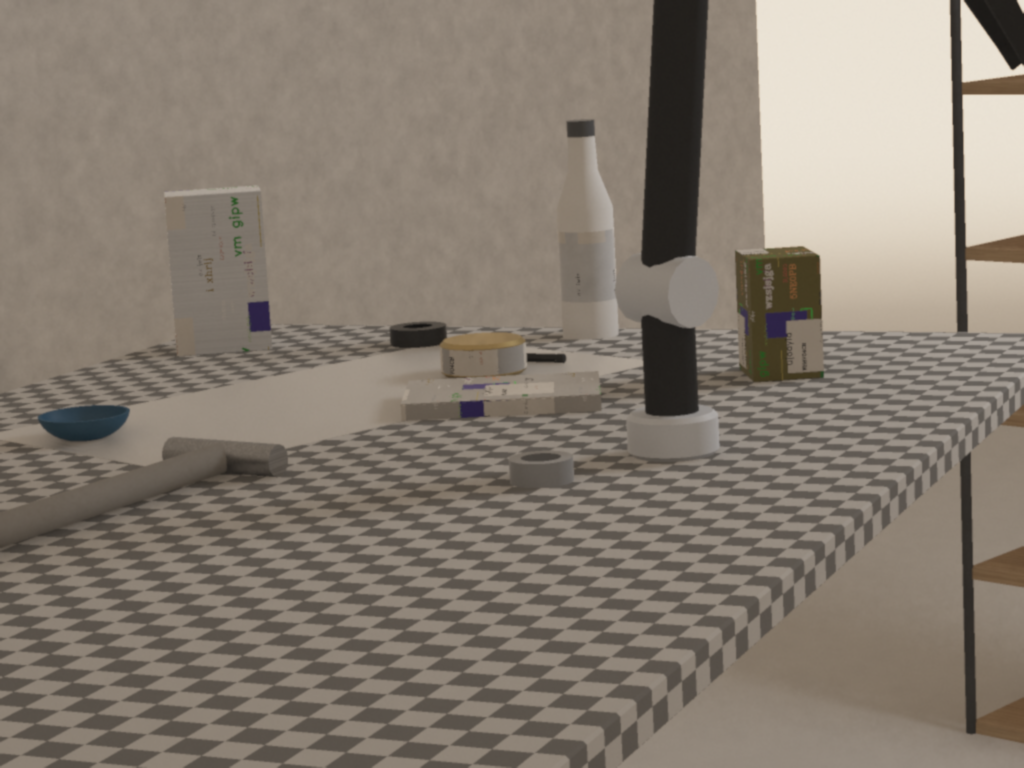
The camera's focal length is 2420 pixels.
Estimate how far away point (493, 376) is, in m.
2.295
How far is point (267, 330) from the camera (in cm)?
262.8
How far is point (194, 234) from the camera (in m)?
2.599
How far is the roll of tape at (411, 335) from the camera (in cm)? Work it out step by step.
True size ~ 6.0 cm
Edges: (390, 335), (446, 335)
Size in the image = 446 - 390 = 56 px
Depth = focal length * true size / size in the image = 2420 * 6.0 / 56 = 259.3 cm
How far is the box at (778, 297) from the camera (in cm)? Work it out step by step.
True size ~ 12.4 cm
Edges: (777, 248), (782, 380)
Size in the image = sqrt((782 - 777)**2 + (380 - 248)**2) = 132 px
Depth = focal length * true size / size in the image = 2420 * 12.4 / 132 = 227.3 cm
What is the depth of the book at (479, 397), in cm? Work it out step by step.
True size ~ 17.9 cm
Edges: (402, 401), (600, 391)
Size in the image = sqrt((600 - 402)**2 + (401 - 391)**2) = 198 px
Depth = focal length * true size / size in the image = 2420 * 17.9 / 198 = 218.8 cm
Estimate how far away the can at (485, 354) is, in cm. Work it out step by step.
True size ~ 8.3 cm
Edges: (440, 357), (525, 352)
Size in the image = sqrt((525 - 440)**2 + (357 - 352)**2) = 85 px
Depth = focal length * true size / size in the image = 2420 * 8.3 / 85 = 236.3 cm
